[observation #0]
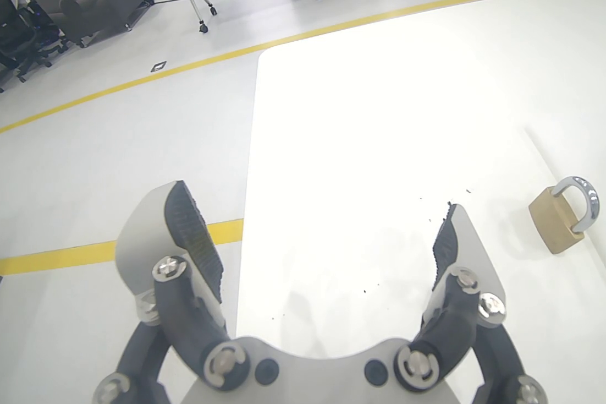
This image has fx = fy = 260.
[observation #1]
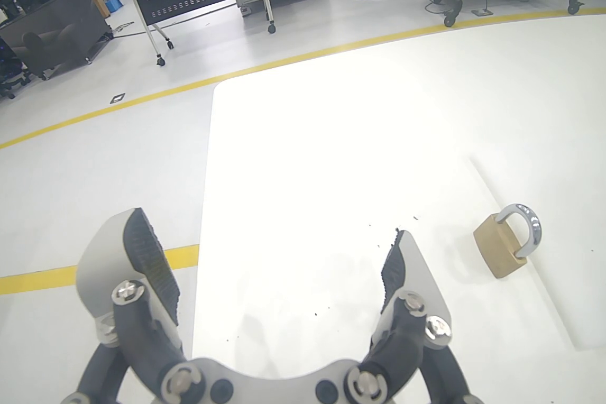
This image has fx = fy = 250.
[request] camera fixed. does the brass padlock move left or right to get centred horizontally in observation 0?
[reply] left
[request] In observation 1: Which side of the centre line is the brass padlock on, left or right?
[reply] right
